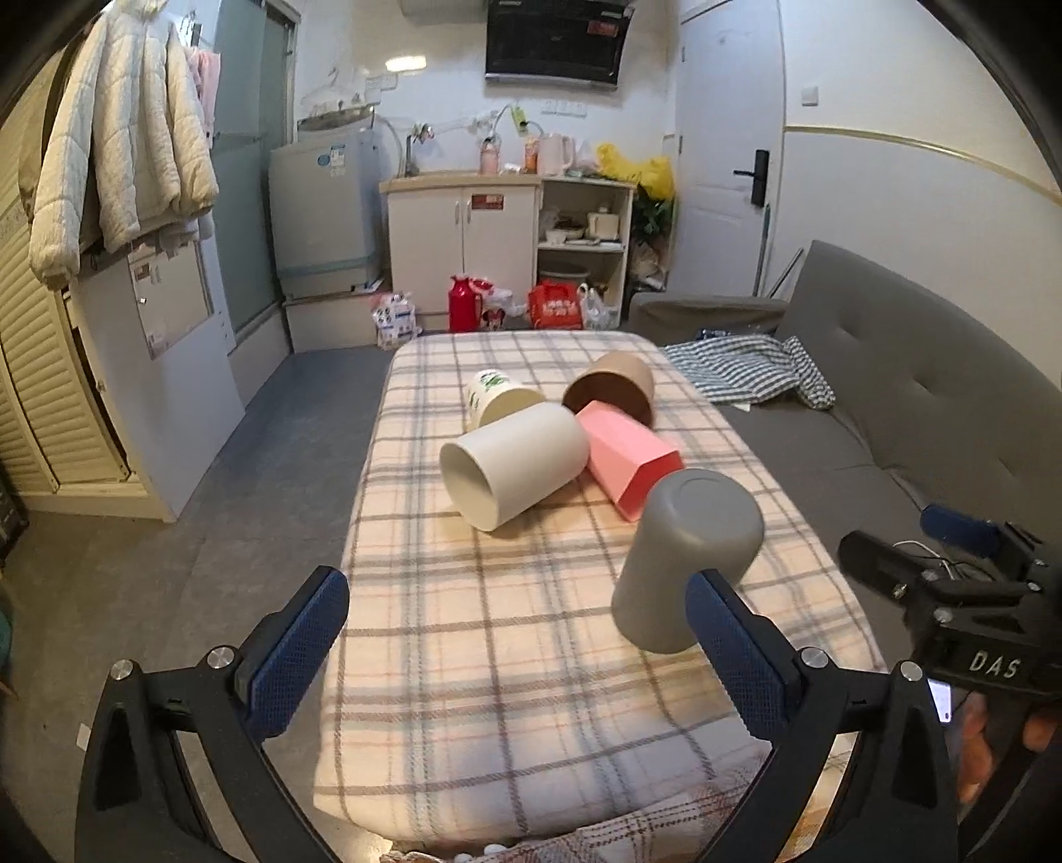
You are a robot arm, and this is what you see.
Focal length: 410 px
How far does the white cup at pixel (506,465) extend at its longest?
118 millimetres
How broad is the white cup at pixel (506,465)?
66 millimetres
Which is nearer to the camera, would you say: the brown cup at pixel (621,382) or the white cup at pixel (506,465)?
the white cup
